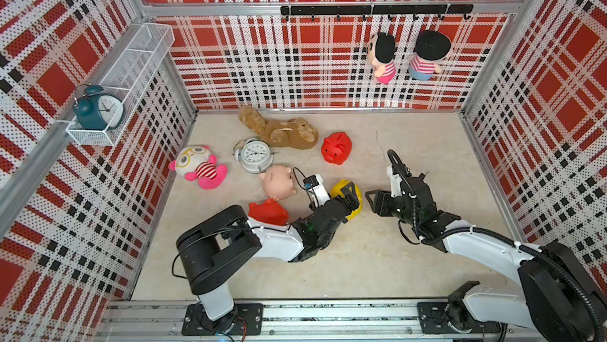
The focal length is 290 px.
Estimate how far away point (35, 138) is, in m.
0.586
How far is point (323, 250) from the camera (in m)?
0.866
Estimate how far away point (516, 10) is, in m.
0.916
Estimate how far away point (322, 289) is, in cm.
80.2
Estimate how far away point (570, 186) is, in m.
0.773
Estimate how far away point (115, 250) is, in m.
0.809
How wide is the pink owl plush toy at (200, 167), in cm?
11.4
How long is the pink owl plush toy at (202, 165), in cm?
19.3
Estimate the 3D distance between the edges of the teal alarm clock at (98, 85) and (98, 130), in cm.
10.9
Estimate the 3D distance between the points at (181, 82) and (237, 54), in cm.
27.1
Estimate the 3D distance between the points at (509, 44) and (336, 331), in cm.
104.8
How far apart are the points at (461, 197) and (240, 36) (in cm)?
93.7
